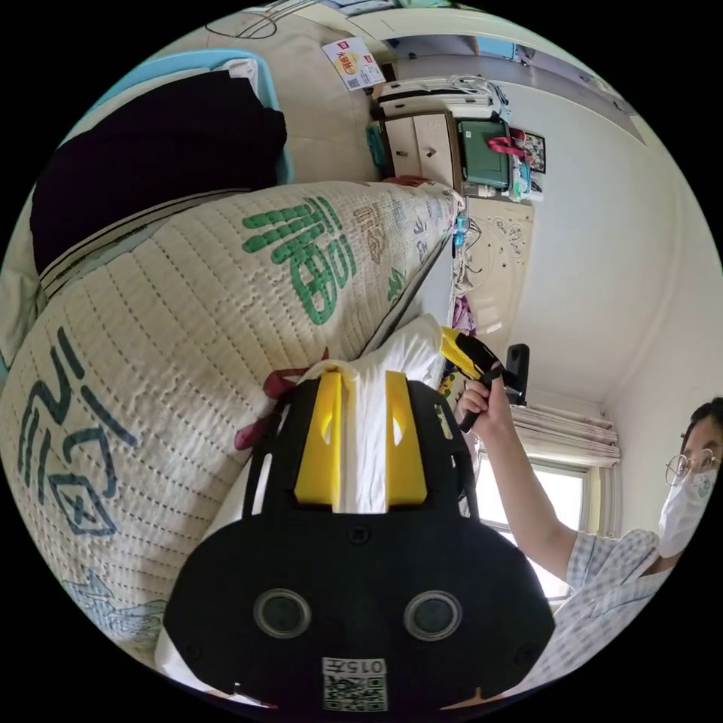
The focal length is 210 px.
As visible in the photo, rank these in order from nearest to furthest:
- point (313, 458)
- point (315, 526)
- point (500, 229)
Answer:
point (315, 526)
point (313, 458)
point (500, 229)

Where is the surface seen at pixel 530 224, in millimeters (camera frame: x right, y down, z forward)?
(1043, -909, 882)

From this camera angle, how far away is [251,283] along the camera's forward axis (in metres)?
0.079

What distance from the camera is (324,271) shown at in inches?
4.77

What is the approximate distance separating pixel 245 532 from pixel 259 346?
7.1 cm

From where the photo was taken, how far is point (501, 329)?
1.468 m

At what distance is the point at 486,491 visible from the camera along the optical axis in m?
1.389

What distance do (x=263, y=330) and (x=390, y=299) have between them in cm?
17.6

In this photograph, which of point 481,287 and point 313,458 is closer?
point 313,458

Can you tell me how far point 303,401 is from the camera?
9.7 centimetres

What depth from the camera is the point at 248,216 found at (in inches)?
3.01

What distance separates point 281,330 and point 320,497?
7.5 centimetres

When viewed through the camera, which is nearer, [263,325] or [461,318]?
[263,325]

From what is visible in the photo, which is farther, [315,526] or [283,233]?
[283,233]

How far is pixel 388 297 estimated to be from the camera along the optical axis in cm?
22.6

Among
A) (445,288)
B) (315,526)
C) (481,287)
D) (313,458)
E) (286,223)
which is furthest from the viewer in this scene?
(481,287)

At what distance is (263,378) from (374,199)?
0.699ft

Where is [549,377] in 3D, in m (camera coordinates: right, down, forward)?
(1.683, 0.075, 1.485)

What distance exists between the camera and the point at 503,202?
0.863 metres

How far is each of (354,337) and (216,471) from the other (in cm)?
13.7

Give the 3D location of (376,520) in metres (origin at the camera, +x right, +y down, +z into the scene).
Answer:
(0.004, 0.041, 0.049)

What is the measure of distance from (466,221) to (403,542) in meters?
1.164

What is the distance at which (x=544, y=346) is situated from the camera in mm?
1375
